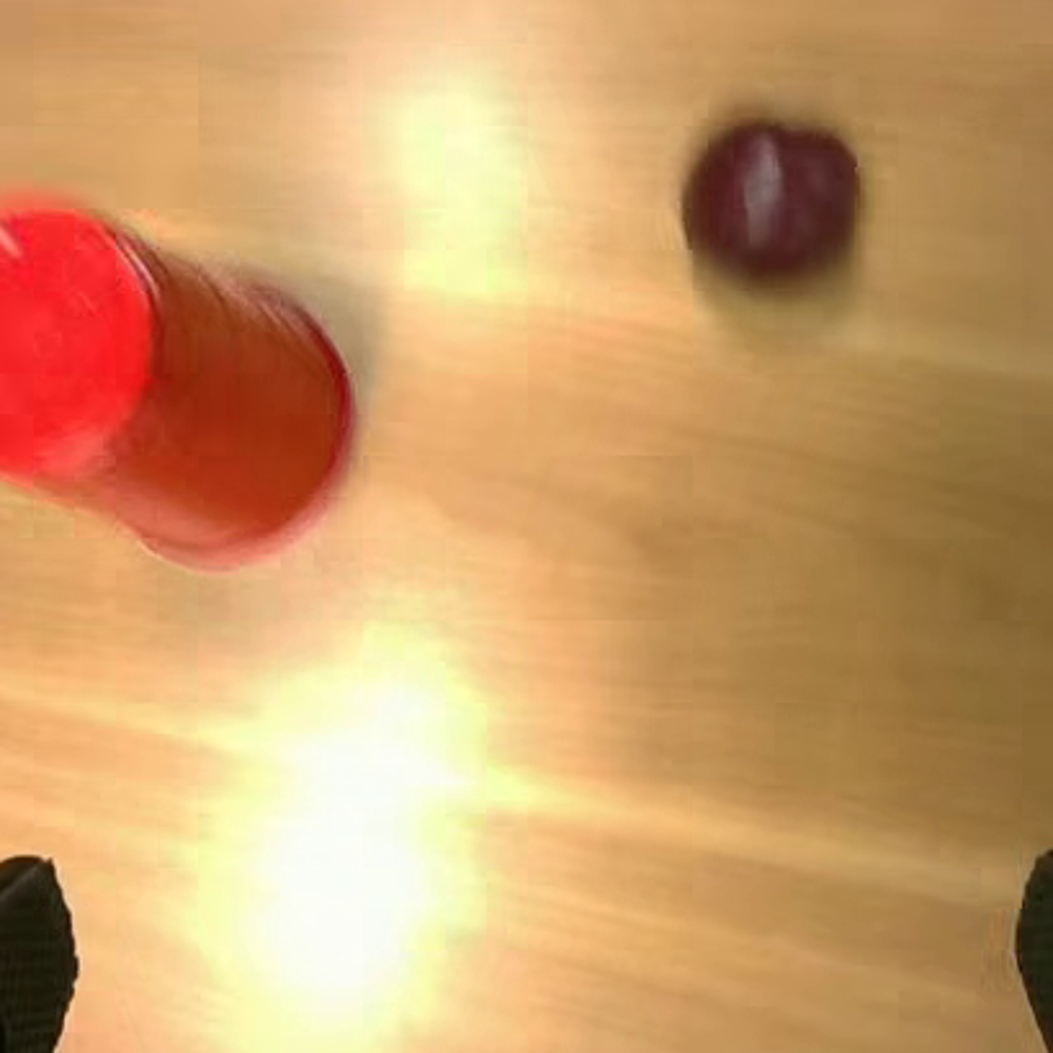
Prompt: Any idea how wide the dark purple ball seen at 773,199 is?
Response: Somewhere near 2.0 in.

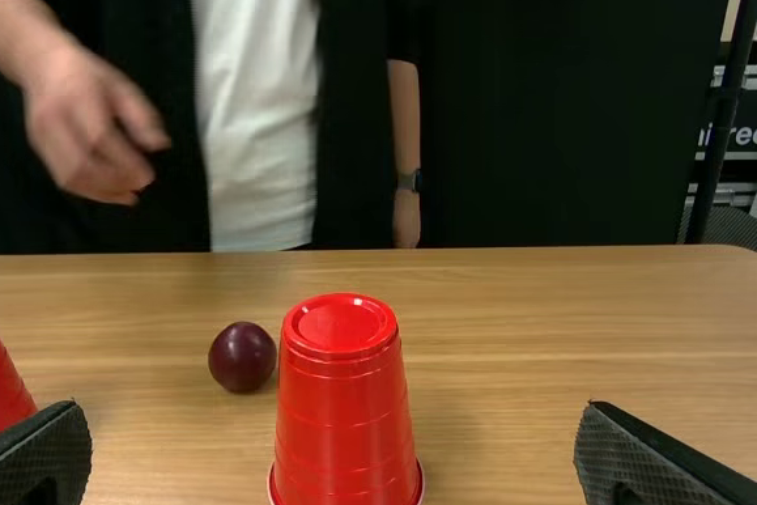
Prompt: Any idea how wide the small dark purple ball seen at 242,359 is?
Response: Somewhere near 2.1 in.

